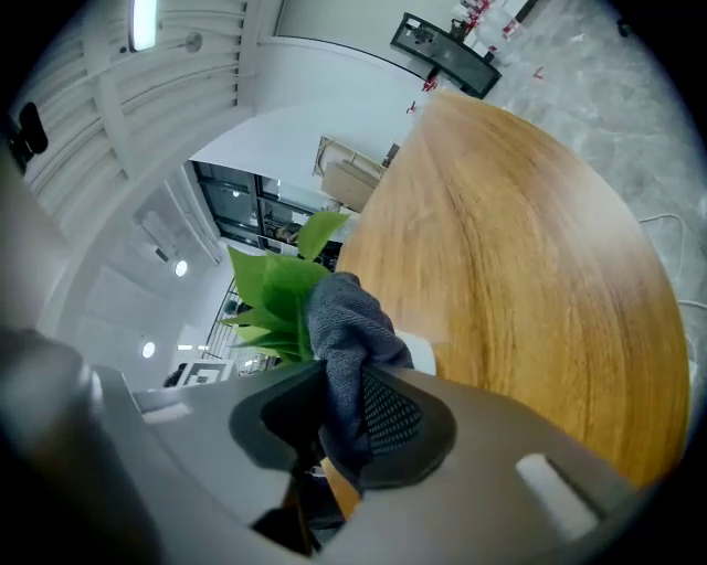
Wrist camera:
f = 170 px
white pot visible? Yep.
